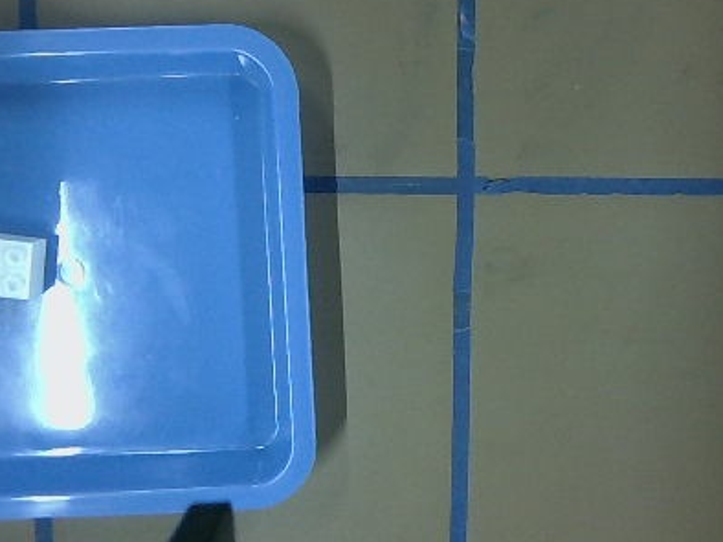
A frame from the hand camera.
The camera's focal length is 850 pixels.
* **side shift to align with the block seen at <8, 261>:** left 0.244 m
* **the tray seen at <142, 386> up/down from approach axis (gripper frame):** down 0.084 m
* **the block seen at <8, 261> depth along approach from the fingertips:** 0.311 m
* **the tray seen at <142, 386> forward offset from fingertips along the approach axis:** 0.331 m
